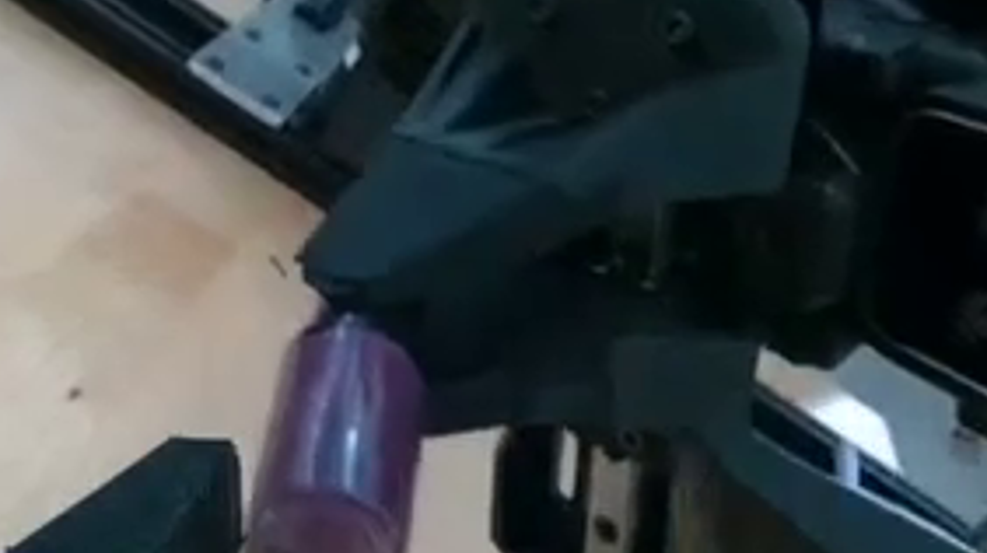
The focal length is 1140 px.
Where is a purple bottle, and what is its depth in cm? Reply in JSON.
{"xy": [330, 505], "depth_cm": 11.0}
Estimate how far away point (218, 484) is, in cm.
9.0
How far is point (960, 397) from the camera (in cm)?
18.2
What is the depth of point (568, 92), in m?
0.181
